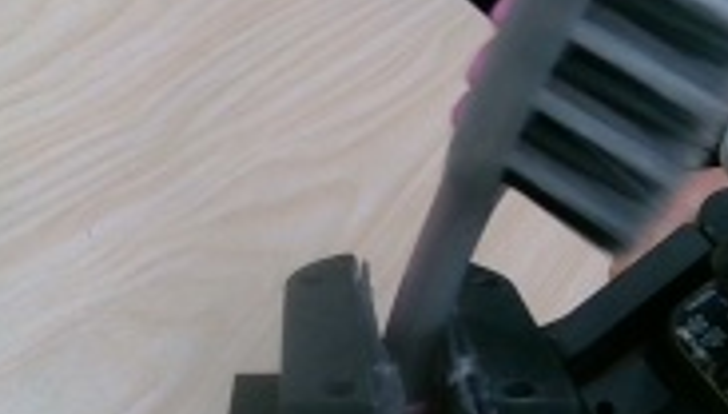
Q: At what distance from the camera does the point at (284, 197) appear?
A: 318 mm
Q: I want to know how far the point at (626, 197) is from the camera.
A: 82 mm
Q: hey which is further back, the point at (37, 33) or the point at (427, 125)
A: the point at (427, 125)
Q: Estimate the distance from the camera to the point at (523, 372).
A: 82 mm
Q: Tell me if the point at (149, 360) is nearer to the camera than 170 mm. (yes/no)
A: no
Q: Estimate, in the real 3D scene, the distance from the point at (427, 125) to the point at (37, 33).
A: 172 mm
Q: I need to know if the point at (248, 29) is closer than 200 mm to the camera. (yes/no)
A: no
